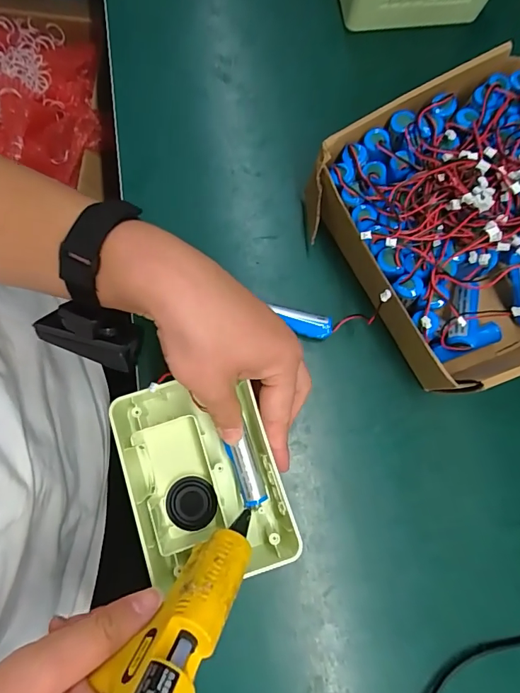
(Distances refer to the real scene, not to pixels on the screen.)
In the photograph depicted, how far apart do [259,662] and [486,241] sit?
1.143 ft

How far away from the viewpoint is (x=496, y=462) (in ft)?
1.21

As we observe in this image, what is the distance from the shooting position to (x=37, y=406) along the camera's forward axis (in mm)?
363

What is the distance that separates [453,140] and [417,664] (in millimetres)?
386

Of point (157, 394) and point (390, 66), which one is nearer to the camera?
point (157, 394)

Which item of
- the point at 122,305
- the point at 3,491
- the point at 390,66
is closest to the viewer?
the point at 122,305

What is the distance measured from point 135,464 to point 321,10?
46.6cm

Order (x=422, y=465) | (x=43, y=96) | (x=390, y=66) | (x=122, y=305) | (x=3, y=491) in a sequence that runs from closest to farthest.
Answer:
(x=122, y=305) → (x=3, y=491) → (x=422, y=465) → (x=390, y=66) → (x=43, y=96)

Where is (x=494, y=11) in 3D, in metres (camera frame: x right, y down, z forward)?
(0.230, -0.332, 0.429)

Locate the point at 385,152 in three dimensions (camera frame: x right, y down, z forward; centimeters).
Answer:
(9.4, -14.9, 32.8)

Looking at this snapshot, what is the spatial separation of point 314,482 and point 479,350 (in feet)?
0.57

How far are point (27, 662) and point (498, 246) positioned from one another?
381mm

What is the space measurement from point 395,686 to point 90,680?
222 mm

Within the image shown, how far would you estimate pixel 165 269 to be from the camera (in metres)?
0.23

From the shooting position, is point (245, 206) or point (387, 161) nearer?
point (387, 161)

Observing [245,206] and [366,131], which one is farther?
[245,206]

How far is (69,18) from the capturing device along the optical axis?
82.8cm

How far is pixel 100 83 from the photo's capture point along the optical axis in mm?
859

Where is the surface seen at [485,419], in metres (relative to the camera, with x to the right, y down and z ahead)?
(0.183, 0.059, 0.371)

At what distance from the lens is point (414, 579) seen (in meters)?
0.34

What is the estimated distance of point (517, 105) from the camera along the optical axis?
340 millimetres

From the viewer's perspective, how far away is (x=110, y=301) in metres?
0.26

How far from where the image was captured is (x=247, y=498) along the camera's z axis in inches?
12.66
